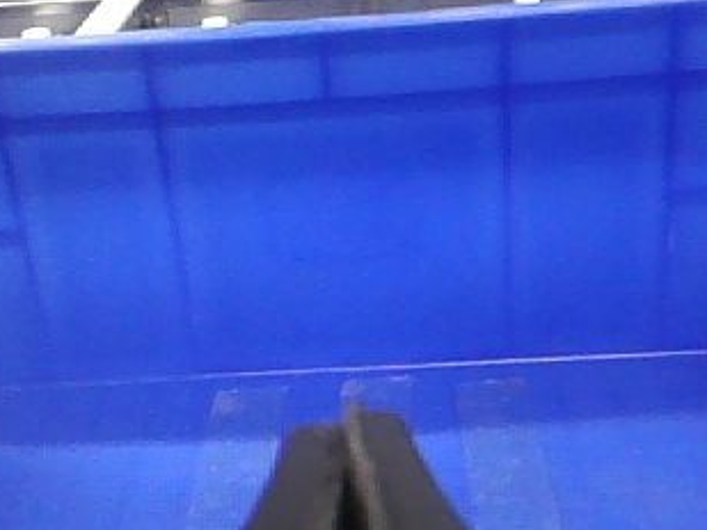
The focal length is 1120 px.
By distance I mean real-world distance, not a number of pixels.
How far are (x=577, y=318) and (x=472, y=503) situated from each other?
10.3 cm

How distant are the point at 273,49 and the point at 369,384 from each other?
0.152 m

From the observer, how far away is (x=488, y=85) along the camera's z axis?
1.440 feet

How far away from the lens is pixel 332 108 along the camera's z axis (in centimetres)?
44.4

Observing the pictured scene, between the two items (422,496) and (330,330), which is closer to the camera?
(422,496)

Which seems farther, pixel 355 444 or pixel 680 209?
pixel 680 209

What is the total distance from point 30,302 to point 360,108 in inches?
6.62

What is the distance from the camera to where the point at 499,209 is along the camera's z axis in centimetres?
46.3

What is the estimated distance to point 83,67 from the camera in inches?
17.25

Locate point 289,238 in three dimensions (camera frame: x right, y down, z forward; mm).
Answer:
(-27, -11, 470)

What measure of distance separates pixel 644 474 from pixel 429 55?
0.584 ft

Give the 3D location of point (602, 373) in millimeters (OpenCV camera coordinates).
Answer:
(106, 46, 487)

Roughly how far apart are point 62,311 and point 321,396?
0.118 meters

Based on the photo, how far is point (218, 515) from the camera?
1.409ft

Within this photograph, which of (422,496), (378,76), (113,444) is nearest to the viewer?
(422,496)

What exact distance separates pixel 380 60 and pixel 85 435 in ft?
0.651

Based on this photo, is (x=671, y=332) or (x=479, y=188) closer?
(x=479, y=188)

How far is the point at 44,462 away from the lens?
18.20 inches

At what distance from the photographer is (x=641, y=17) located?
42.7cm

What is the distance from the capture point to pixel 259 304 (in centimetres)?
48.5

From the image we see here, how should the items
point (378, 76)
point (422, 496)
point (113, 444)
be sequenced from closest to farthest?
1. point (422, 496)
2. point (378, 76)
3. point (113, 444)

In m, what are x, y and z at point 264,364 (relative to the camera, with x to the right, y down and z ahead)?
(-0.039, 0.044, 0.499)

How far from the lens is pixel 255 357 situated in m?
0.497
